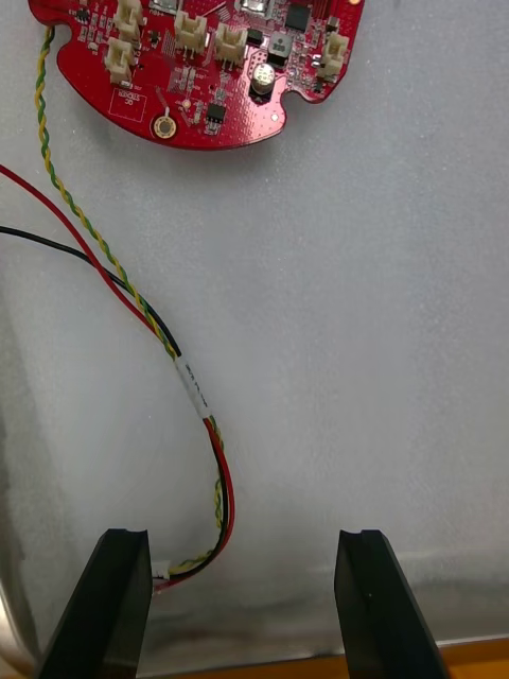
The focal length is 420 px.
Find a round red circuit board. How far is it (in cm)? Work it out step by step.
Location: (202, 64)
Edges: (63, 75), (345, 75)
Span in pixels = 345 - 63 = 282 px
True span ≈ 7.9 cm
Distance = focal length × true span / span in pixels = 420 × 7.9 / 282 = 11.8 cm
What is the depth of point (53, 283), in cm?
14.1
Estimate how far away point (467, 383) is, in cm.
15.3
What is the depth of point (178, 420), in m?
0.153
